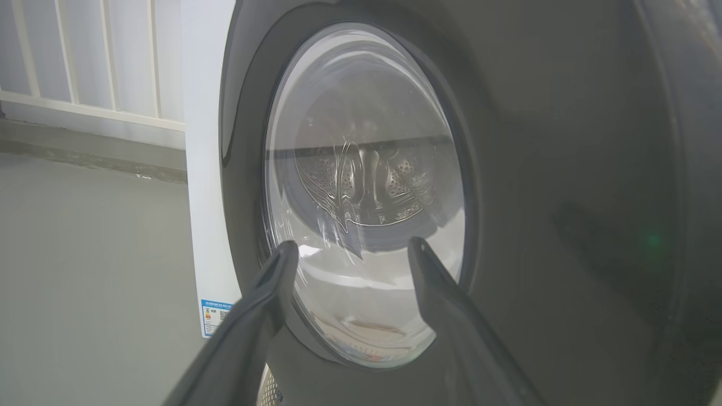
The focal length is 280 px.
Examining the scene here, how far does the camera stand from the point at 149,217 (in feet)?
3.013

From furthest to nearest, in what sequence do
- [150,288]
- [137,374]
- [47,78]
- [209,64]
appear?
[47,78]
[150,288]
[137,374]
[209,64]

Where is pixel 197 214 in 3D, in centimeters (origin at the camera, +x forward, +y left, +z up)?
(44.4, 25.6, -3.4)

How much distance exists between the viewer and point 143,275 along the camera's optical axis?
0.700 metres

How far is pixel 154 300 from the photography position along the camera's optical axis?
643mm

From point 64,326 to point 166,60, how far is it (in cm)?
93.8

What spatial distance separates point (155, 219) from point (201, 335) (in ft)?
1.701

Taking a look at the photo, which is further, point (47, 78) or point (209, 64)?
point (47, 78)

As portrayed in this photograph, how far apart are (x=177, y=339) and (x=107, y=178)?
0.880 metres

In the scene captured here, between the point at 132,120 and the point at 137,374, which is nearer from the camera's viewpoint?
the point at 137,374

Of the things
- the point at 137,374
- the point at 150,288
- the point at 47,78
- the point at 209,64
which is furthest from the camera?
the point at 47,78

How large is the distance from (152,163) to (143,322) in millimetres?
786

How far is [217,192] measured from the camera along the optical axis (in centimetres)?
42.8

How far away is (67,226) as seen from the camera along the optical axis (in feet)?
2.602

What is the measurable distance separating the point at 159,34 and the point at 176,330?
3.377 ft

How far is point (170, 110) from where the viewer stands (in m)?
1.131

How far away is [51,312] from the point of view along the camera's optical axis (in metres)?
0.553

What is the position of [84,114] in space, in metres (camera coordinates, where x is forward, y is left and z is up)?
(1.103, 1.123, 0.324)

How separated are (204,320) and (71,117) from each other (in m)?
1.277

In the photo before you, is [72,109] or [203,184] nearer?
[203,184]

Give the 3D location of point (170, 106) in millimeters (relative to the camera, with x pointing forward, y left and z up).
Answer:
(1125, 766, 352)

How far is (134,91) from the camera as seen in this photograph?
3.575 ft

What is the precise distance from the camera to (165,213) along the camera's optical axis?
0.959 m
